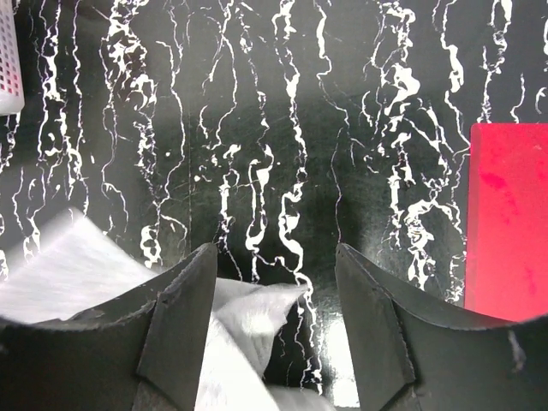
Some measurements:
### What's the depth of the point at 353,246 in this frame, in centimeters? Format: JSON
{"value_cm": 36.5}

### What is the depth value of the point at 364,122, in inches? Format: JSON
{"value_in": 14.6}

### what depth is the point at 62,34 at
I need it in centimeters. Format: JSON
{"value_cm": 44.1}

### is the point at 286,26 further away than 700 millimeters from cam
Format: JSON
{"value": false}

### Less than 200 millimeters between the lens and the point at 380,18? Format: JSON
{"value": false}

